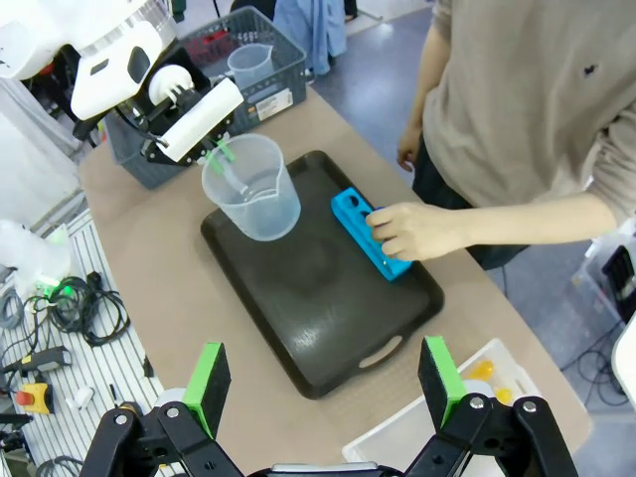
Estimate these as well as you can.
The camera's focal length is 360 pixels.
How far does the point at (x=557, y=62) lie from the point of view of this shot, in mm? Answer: About 334 mm.
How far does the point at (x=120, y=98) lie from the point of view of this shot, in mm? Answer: About 230 mm.
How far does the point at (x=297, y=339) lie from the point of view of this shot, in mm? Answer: About 591 mm.
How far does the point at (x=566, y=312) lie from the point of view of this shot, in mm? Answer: About 1380 mm.
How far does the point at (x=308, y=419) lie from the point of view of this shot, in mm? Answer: About 543 mm.
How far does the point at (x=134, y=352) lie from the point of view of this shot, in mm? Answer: About 740 mm.
